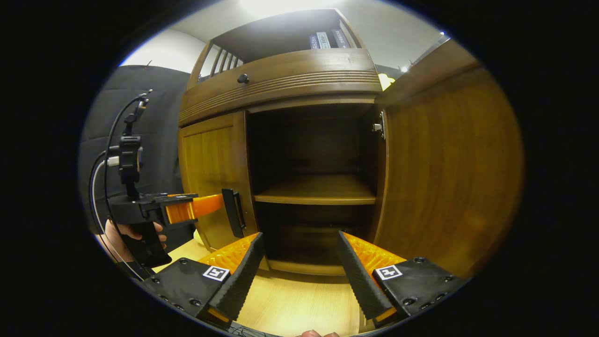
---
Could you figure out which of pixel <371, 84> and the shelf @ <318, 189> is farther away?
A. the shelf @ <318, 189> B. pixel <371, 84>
A.
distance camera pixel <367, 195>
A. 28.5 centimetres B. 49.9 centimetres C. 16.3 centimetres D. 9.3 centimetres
A.
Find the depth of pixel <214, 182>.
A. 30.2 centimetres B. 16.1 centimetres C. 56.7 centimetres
A.
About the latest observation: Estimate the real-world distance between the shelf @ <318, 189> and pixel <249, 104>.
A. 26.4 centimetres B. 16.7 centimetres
A.
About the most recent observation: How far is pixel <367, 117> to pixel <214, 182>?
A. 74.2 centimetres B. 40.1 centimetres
B.
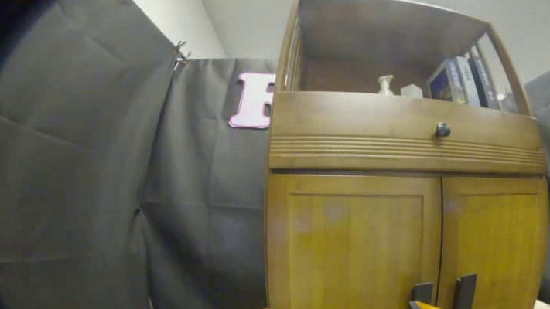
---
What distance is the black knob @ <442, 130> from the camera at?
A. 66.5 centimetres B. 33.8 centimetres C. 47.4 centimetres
B.
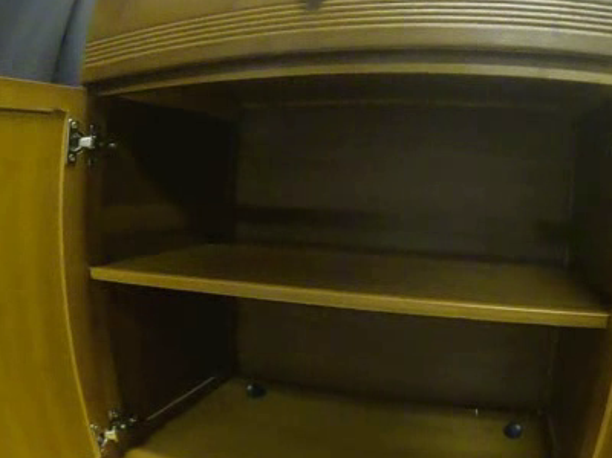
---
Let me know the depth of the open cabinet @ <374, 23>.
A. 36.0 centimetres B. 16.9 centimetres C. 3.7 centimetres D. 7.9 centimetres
A.
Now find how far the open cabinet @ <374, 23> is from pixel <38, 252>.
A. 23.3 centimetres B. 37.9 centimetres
B.
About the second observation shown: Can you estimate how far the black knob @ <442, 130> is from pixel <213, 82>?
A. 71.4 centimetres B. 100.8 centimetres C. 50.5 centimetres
B.
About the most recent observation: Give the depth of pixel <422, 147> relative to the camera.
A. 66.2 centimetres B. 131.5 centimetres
A.
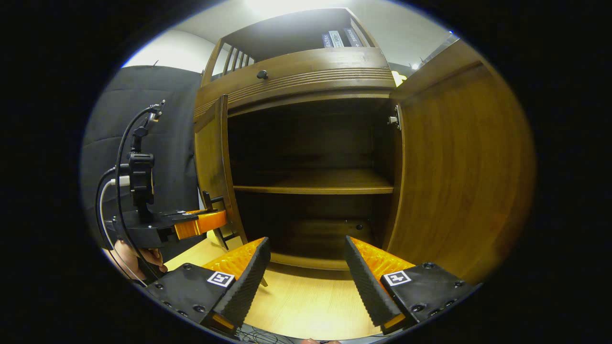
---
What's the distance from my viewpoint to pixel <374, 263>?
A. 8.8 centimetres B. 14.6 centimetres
A.
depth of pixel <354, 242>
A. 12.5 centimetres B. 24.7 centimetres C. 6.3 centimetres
A.
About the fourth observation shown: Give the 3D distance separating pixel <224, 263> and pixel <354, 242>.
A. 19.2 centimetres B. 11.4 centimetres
B.
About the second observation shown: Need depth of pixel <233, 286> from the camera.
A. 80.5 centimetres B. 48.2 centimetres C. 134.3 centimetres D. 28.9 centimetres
A.
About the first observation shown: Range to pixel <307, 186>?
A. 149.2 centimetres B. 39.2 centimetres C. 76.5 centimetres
B.
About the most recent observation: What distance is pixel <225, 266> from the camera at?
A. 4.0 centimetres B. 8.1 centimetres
B.
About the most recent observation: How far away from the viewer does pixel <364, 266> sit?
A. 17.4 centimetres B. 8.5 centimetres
B.
